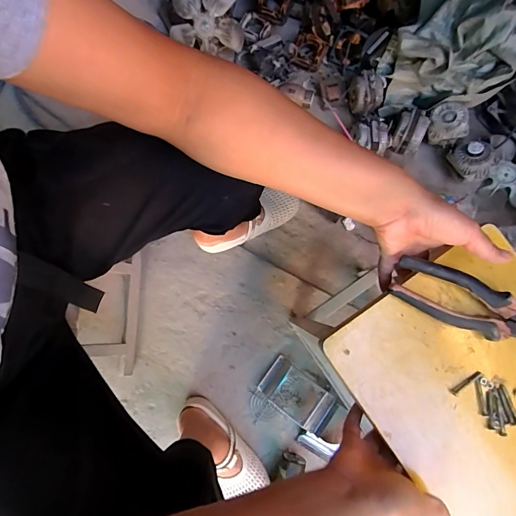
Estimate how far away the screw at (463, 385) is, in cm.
36.4
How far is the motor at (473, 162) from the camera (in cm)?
79.5
